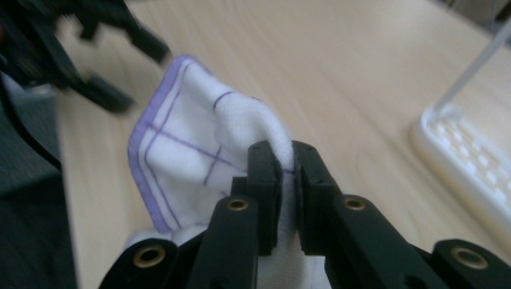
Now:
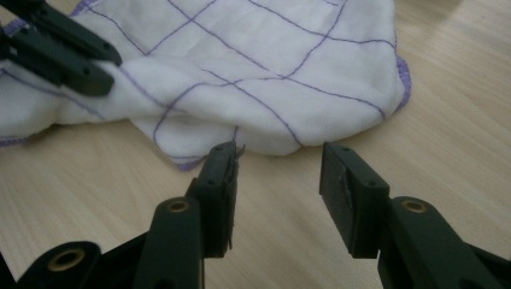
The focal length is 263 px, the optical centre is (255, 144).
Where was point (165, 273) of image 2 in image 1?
on the gripper
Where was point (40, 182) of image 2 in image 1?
out of view
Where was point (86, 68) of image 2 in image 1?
moved
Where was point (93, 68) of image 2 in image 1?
moved
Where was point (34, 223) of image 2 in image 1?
out of view
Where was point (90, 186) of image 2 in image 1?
out of view
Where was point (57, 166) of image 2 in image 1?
out of view
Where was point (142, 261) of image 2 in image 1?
on the gripper
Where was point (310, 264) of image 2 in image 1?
out of view
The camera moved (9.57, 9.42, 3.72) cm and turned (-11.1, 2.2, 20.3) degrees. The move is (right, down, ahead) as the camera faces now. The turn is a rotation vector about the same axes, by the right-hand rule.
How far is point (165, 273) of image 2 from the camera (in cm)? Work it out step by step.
In image 1: it moves with the camera, so can't triangulate
Estimated depth ≈ 4.7 cm
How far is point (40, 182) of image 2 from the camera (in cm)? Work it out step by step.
In image 1: out of view, so can't triangulate
Estimated depth ≈ 15.9 cm
